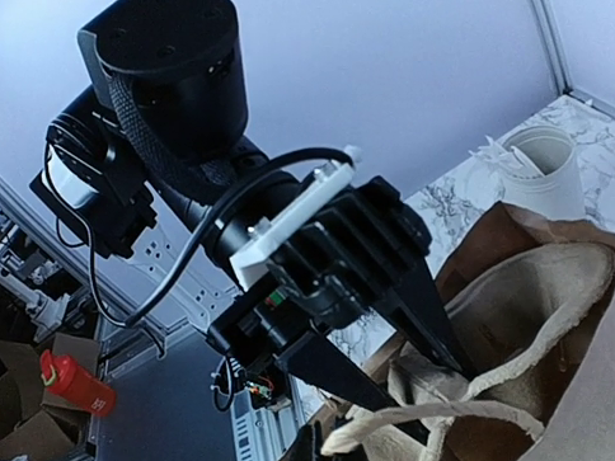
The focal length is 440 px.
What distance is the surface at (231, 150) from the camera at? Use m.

~0.200 metres

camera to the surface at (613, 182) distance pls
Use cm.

~55.9 centimetres

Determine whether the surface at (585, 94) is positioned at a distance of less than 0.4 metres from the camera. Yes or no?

no

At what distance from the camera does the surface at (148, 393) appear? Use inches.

~32.4 inches

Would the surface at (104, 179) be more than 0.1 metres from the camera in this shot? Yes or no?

yes

